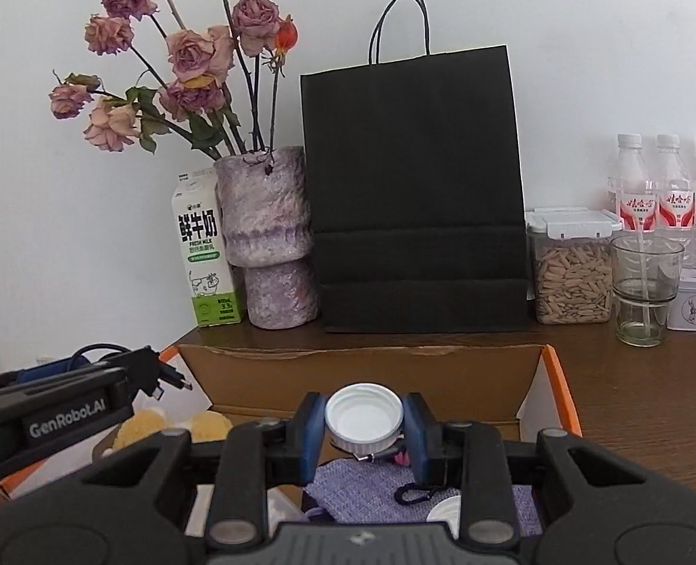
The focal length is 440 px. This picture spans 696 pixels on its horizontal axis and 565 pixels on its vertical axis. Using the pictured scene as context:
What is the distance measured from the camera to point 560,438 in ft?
0.271

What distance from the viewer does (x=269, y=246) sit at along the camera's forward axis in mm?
559

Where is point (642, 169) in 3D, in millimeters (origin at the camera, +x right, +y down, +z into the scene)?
(371, -147, 452)

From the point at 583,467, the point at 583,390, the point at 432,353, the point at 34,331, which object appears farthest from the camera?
the point at 34,331

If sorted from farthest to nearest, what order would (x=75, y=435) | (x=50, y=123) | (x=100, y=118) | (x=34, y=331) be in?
(x=34, y=331) → (x=50, y=123) → (x=100, y=118) → (x=75, y=435)

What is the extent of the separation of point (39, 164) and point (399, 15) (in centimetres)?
85.4

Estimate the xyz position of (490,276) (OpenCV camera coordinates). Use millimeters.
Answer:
(163, -8, 487)

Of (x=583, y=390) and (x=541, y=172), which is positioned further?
(x=541, y=172)

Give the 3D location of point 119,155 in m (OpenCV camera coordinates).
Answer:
(-0.439, -0.247, 0.737)

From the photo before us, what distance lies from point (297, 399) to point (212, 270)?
12.66 inches

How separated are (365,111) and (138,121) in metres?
0.299

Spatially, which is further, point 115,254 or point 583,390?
point 115,254

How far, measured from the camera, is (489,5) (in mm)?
484

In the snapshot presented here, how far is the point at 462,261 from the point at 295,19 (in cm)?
43.2

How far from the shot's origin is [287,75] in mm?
596

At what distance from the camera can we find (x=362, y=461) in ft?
0.827

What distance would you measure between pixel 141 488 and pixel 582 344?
18.61 inches

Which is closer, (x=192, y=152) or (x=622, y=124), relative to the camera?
(x=622, y=124)

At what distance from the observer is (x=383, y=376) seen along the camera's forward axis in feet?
1.125

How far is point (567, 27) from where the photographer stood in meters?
0.461

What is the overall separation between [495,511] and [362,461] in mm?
207

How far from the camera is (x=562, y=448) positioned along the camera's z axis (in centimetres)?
7.8

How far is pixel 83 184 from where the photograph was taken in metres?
0.788
